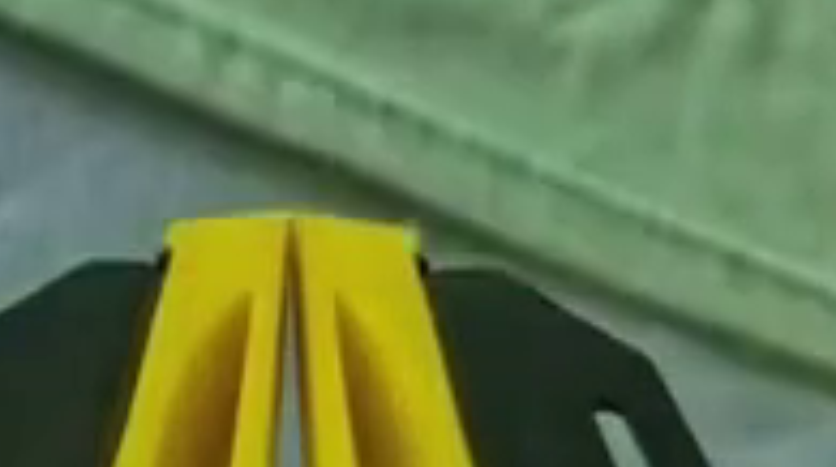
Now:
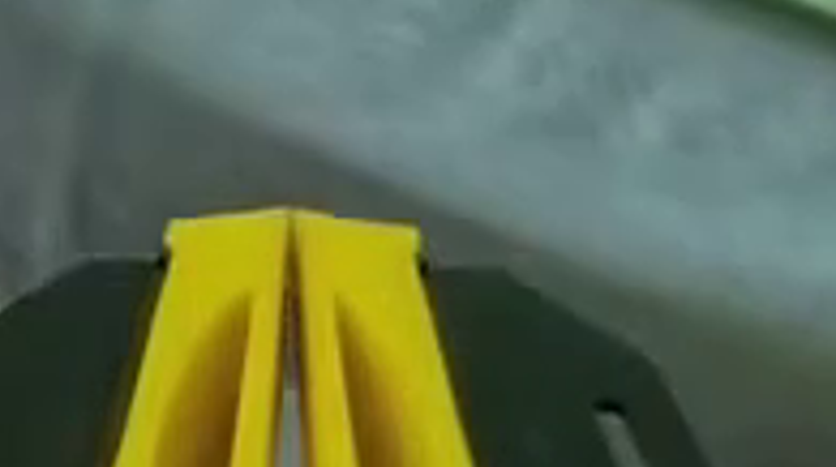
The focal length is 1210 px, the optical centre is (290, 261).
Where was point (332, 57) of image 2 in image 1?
out of view
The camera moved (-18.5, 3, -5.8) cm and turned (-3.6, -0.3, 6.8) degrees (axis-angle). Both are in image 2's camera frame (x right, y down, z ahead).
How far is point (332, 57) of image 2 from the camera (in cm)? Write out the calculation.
Match in image 1: out of view, so can't triangulate
Depth ≈ 32.4 cm
